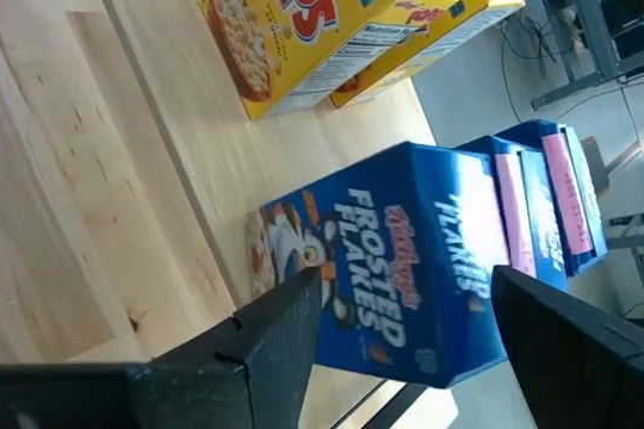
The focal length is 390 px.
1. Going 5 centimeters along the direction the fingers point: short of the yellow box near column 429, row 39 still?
yes
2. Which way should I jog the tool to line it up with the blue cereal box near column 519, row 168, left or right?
right
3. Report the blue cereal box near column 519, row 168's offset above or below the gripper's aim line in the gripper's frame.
up 2.1 centimeters
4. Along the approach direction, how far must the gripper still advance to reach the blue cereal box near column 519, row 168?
4.8 centimeters
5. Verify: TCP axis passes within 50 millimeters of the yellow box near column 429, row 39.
no
